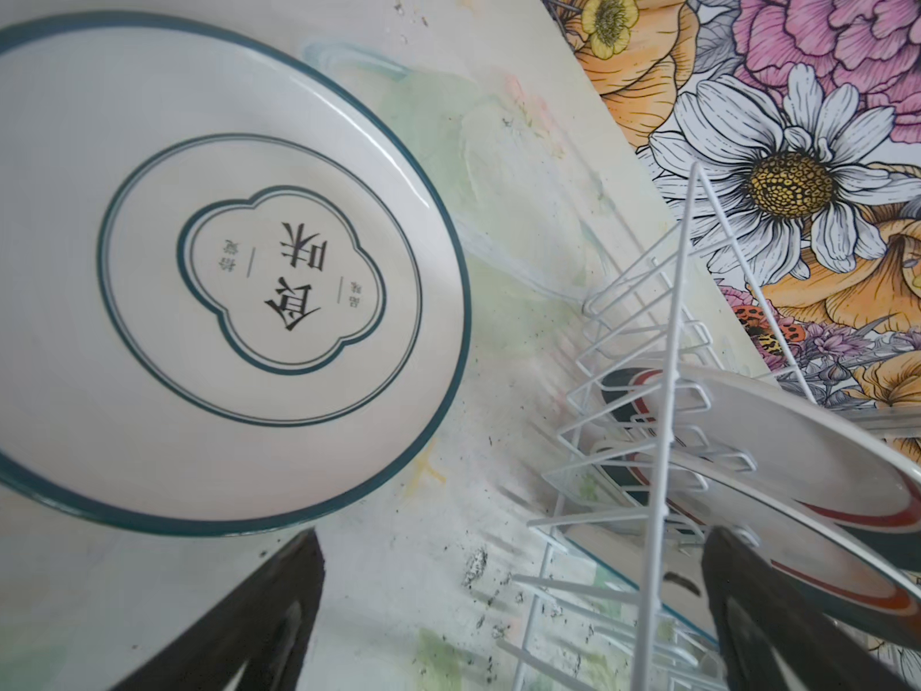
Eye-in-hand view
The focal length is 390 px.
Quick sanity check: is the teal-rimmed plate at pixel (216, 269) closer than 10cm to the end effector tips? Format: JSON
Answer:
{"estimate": false}
